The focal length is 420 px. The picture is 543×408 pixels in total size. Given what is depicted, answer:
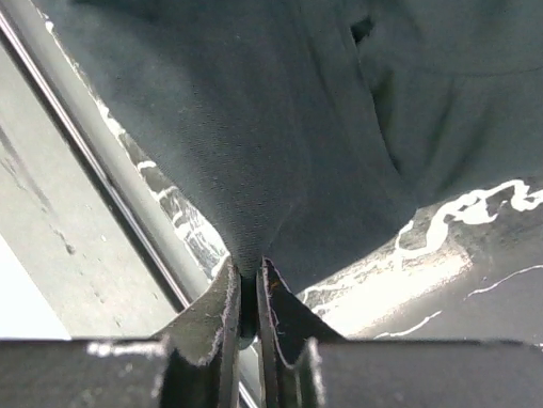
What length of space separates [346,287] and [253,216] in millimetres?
198

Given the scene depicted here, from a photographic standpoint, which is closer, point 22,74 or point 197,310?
point 197,310

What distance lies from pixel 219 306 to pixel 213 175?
0.166ft

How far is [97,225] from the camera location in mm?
353

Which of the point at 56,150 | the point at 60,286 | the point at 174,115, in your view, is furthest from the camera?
the point at 60,286

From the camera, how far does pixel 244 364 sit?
13.95 inches

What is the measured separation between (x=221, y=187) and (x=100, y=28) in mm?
66

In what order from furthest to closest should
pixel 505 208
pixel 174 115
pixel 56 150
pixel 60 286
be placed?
pixel 60 286
pixel 56 150
pixel 505 208
pixel 174 115

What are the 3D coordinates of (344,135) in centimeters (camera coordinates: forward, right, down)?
(25.2, 4.3, -4.1)

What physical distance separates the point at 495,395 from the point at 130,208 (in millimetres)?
343

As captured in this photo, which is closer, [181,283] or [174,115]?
[174,115]

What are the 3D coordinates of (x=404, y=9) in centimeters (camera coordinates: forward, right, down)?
(25.2, 7.9, -11.6)

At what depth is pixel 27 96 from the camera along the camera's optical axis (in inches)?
13.34

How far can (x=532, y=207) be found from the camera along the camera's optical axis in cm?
27.2

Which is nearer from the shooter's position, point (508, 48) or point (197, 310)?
point (197, 310)

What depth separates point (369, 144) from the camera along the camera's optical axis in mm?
259

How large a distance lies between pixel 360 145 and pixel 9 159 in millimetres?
302

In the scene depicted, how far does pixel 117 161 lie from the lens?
336mm

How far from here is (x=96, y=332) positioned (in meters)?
0.381

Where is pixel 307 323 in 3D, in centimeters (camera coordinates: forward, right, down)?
(8.8, 0.8, 2.5)

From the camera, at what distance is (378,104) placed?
26.4 centimetres

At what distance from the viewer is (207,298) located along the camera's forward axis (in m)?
0.103

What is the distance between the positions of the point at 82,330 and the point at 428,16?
1.248 ft
